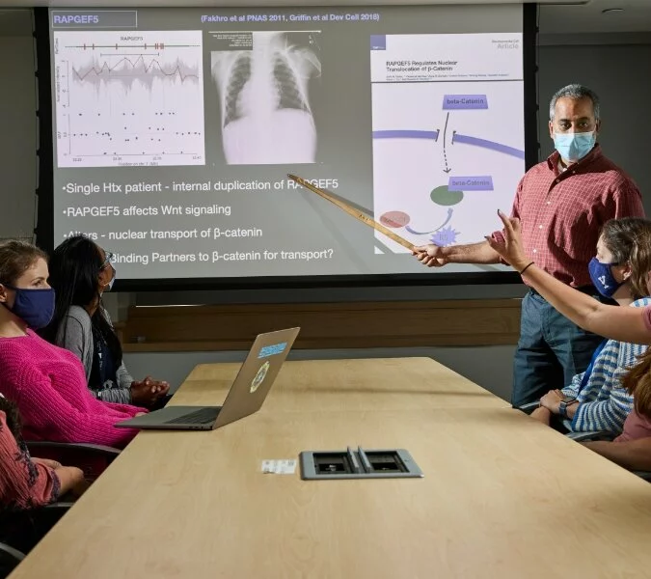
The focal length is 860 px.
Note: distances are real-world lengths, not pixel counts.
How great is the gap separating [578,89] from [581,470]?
231 cm

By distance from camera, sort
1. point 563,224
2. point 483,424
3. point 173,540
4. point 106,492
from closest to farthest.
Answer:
point 173,540 < point 106,492 < point 483,424 < point 563,224

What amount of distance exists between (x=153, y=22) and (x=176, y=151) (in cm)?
72

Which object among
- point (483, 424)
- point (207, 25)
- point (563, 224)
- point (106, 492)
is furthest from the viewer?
point (207, 25)

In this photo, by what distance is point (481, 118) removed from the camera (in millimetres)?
4832

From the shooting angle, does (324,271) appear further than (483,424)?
Yes

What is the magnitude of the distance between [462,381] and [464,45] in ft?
8.04

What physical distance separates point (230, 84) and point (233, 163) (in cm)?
44

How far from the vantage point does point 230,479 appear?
172 cm

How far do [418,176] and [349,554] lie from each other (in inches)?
149

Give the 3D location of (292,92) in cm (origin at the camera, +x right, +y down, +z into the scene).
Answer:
(-18, -111, 483)

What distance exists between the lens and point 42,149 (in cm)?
473

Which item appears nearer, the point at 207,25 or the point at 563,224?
the point at 563,224

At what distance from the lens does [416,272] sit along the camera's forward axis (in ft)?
15.9

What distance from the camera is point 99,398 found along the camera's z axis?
3203 millimetres

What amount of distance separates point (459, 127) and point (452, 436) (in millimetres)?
3068

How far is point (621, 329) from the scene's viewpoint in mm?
1964

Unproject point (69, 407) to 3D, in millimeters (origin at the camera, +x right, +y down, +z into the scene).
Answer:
(-732, 339, 2459)

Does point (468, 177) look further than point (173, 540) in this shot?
Yes

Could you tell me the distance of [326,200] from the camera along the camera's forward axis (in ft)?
15.8

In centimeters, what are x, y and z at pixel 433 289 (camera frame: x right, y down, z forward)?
(66, 0, 523)

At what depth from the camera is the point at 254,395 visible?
2389 millimetres

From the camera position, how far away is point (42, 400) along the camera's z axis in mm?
2406
